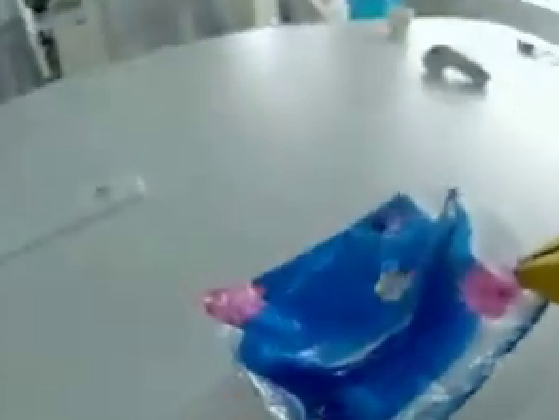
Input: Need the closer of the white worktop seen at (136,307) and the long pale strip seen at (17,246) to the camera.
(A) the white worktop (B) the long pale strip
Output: (A)
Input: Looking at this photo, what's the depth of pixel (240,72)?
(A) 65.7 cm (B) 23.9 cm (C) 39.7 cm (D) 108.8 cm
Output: (A)
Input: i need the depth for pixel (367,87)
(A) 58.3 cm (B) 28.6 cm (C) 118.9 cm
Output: (A)
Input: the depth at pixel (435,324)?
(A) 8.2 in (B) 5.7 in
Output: (B)
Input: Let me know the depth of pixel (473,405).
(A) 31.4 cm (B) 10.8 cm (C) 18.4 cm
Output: (C)
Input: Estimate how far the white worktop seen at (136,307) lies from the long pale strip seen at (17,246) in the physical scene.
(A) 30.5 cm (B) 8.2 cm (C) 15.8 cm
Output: (C)
